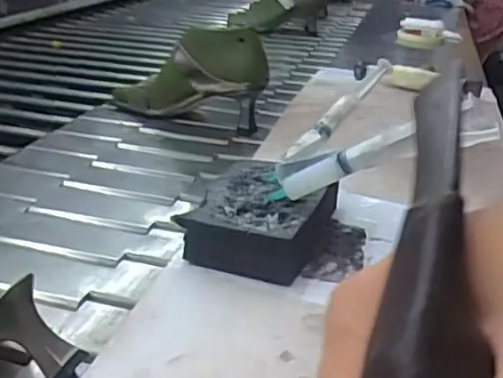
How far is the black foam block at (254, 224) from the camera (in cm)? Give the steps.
Endpoints: (172, 217), (315, 251)
Real size ≈ 10.6 cm
Apparent size = sqrt((315 - 172)^2 + (251 - 217)^2) = 147 px
Focal length ≈ 640 px
Distance = focal length * real size / apparent size = 640 * 10.6 / 147 = 46.1 cm
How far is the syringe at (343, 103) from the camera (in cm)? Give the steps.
Endpoints: (289, 161), (389, 61)
Real size ≈ 11.3 cm
Apparent size = sqrt((389 - 289)^2 + (161 - 61)^2) = 141 px
Distance = focal length * real size / apparent size = 640 * 11.3 / 141 = 51.3 cm
